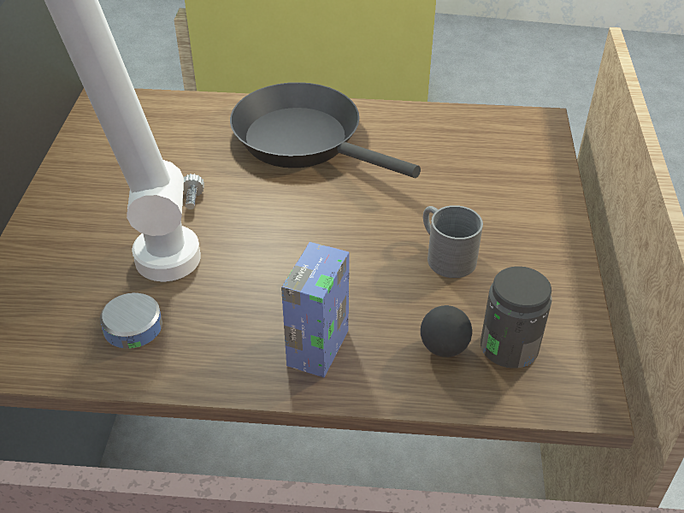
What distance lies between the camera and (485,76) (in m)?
3.156

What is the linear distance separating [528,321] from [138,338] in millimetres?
541

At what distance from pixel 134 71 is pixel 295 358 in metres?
2.311

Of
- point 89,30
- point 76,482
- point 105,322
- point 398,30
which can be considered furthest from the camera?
point 398,30

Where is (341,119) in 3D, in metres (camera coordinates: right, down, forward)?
(-0.001, -0.263, 1.597)

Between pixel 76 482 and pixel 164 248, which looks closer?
pixel 76 482

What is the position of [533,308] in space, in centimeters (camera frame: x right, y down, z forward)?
(24.9, 6.7, 108.5)

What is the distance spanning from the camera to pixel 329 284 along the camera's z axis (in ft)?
3.499

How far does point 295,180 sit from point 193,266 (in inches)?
10.80

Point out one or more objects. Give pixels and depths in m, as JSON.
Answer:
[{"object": "bolt", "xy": [192, 189], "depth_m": 1.417}, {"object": "box", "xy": [315, 308], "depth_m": 1.065}]

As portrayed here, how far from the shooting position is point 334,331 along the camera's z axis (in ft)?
3.759

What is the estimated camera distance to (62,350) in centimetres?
119.3

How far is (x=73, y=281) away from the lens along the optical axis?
1293 millimetres

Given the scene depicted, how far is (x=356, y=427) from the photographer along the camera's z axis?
1124mm

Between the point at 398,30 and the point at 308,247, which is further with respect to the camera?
the point at 398,30

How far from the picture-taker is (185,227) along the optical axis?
1386 mm

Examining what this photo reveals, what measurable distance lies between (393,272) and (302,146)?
1.189ft

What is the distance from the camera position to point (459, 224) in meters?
1.322
